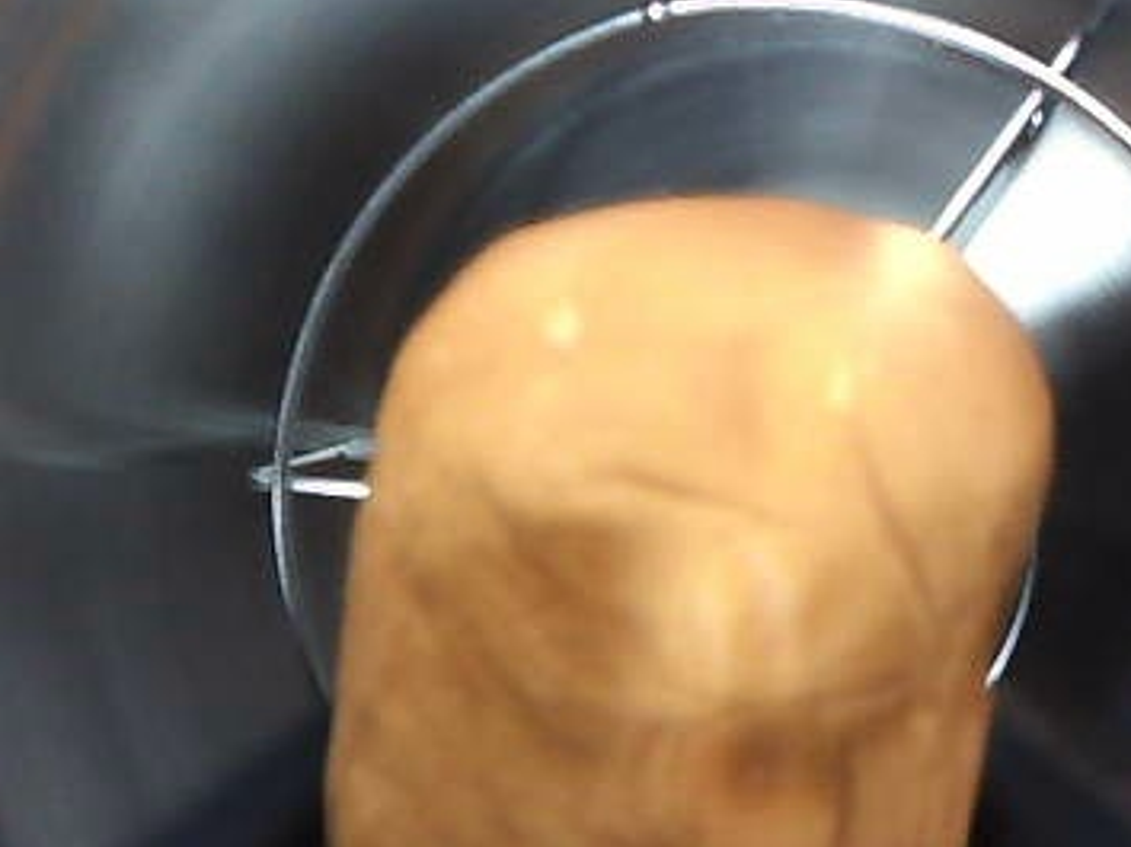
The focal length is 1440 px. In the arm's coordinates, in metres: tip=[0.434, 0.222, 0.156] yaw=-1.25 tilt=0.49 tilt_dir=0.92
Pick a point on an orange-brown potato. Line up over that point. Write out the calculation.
Orange-brown potato: at (698, 525)
Where the gripper would land: (647, 740)
Gap right in the image: about 0.013 m
Gap up in the image: about 0.021 m
Image right, in the arm's axes = (cos(yaw), sin(yaw)) = (cos(-1.25), sin(-1.25)) = (0.315, -0.949)
Image up, in the arm's axes = (-sin(yaw), cos(yaw)) = (0.949, 0.315)
Move = gap right * image right + gap up * image up = 0.013 * (0.315, -0.949) + 0.021 * (0.949, 0.315) = (0.024, -0.006) m
Target = tip + move = (0.434, 0.222) + (0.024, -0.006) = (0.458, 0.216) m
Length of the move = sqrt(0.024^2 + (-0.006)^2) = 0.025 m
Already lined up (within 0.02 m)? 0.025 >= 0.02, so no
